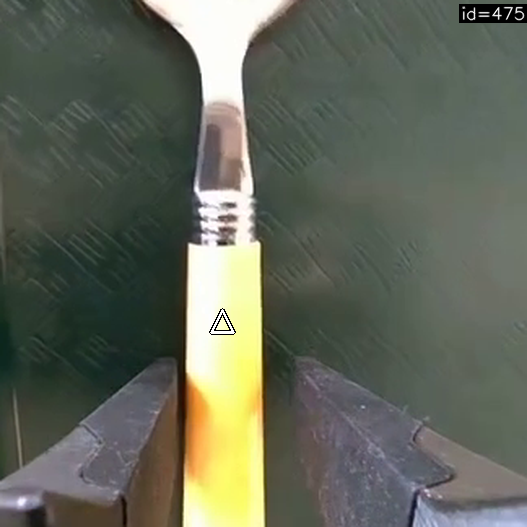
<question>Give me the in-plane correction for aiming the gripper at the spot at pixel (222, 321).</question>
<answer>Just 0.5 cm left and 1.7 cm up.</answer>
